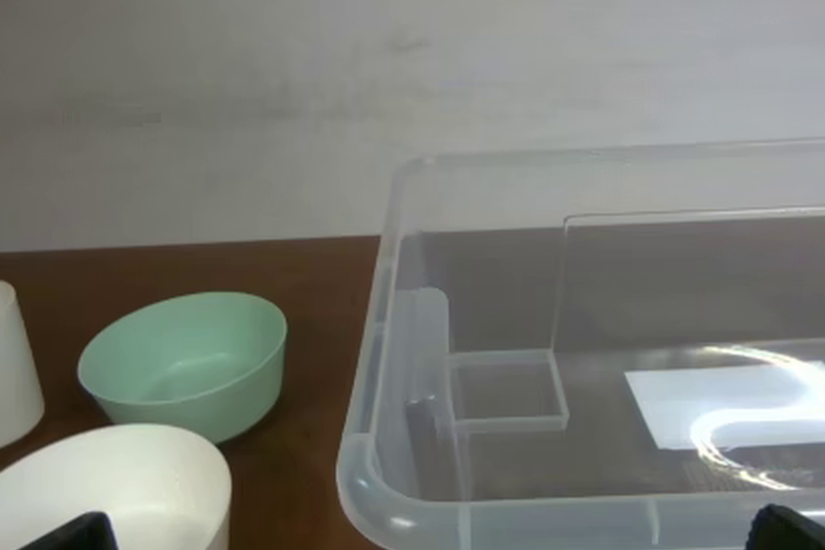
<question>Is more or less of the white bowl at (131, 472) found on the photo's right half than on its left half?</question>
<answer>less</answer>
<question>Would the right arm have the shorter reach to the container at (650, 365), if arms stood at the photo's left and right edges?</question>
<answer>yes</answer>
